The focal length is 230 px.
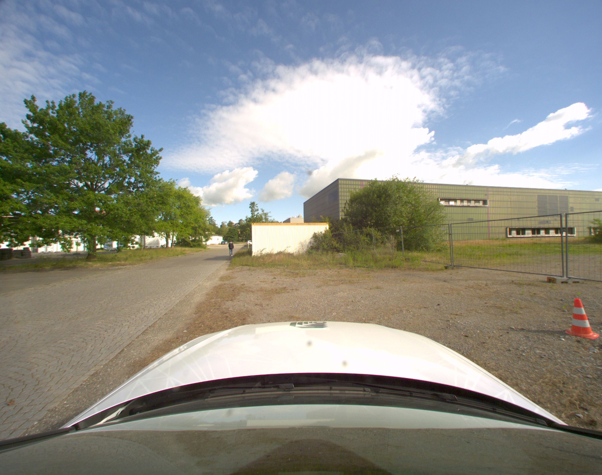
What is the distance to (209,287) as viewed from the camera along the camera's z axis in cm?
728

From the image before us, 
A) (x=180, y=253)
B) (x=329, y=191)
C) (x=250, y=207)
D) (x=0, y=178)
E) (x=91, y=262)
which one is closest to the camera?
(x=0, y=178)

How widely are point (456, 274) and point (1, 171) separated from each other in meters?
23.5

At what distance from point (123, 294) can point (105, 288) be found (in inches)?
70.5

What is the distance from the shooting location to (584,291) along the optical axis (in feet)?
17.6

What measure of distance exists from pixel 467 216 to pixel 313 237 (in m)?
35.1

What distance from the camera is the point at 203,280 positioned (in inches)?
332

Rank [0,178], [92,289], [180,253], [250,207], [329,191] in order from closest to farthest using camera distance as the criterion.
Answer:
[92,289] → [0,178] → [180,253] → [329,191] → [250,207]

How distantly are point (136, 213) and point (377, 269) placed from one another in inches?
626

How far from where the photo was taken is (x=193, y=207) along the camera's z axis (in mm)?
33885

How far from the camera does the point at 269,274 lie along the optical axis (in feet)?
31.3

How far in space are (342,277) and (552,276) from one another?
20.2 ft

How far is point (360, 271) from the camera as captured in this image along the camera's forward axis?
32.4 feet

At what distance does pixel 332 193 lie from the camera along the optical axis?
36601 millimetres

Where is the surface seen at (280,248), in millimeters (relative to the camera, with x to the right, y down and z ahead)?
(-1938, 954, 17533)

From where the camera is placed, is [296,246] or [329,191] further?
[329,191]

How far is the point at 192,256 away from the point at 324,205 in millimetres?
23927

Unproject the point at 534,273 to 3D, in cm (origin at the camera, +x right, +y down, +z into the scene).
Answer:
(739, 118, 726)

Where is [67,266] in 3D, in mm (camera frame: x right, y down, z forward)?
(-14783, 1848, 14027)

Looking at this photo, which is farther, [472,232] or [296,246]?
[472,232]

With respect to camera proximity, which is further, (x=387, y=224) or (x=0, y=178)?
(x=387, y=224)

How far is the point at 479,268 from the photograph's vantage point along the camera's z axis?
9562 mm

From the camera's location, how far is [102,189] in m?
15.9
